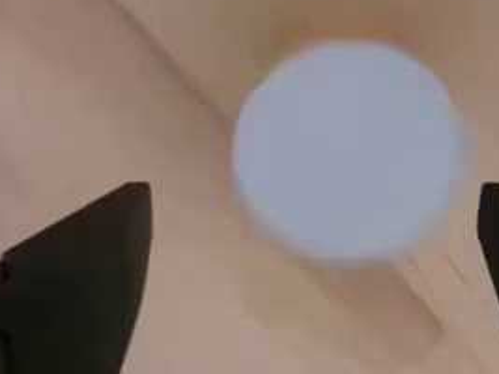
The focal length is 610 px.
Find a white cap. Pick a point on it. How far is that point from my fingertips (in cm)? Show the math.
Where the fingertips would meet: at (324, 204), depth: about 10.9 cm
White cap: at (350, 150), depth: about 11.3 cm
Ahead = object depth - fingertip depth = 11.3 - 10.9 = 0.4 cm
Right of the fingertips: about 0.5 cm
Down from the fingertips: about -0.9 cm
Distance = sqrt(ahead^2 + right^2 + down^2) = sqrt(0.4^2 + 0.5^2 + (-0.9)^2) = 1.1 cm
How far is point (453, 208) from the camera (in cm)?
18.9
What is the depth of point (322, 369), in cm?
21.0
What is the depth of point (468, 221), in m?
0.19
